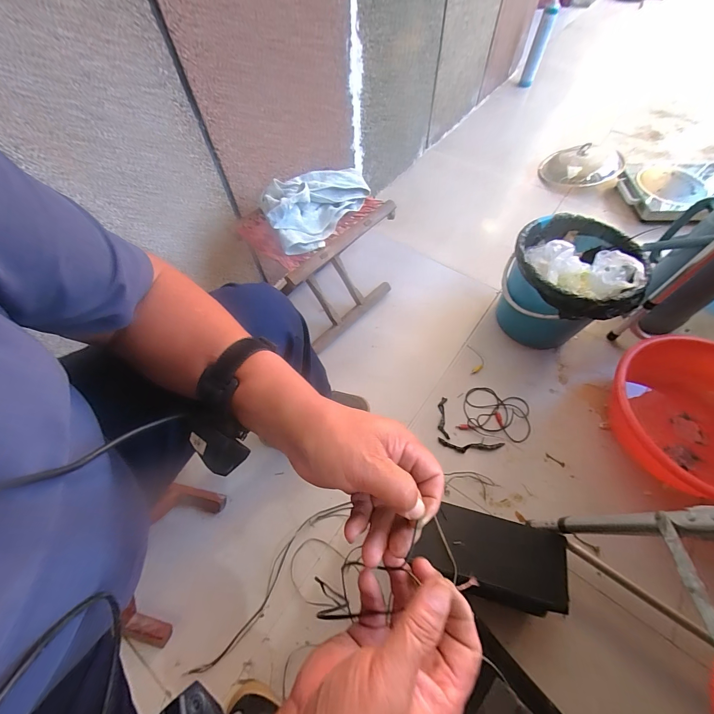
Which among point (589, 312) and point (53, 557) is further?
point (589, 312)

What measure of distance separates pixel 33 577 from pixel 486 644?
59.3 cm

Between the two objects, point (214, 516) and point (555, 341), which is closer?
point (214, 516)

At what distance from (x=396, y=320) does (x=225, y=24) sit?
70.4 centimetres

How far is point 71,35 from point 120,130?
111 millimetres

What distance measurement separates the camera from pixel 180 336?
0.907 ft

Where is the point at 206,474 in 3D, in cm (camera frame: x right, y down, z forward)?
(-35.1, 27.5, 74.8)

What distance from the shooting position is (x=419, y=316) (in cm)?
95.0

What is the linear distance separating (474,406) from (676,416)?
0.46 meters

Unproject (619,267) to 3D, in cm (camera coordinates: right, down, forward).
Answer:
(55.2, -18.8, 67.3)

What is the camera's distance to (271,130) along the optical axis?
2.508ft

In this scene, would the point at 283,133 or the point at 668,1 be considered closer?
the point at 283,133

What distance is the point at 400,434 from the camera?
24.7 cm

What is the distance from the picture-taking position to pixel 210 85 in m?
0.60

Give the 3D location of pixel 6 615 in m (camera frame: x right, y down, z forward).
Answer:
(-0.183, 0.135, 0.167)

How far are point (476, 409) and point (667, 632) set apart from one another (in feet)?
1.65

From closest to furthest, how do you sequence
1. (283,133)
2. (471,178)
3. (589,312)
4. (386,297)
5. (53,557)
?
(53,557), (589,312), (283,133), (386,297), (471,178)

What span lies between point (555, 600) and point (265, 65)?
1.14 meters

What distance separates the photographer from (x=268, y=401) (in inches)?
10.11

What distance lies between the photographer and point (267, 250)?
68.6cm

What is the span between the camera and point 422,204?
1.49m

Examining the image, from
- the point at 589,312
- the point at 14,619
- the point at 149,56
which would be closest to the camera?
the point at 14,619

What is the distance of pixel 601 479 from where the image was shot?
0.71 metres
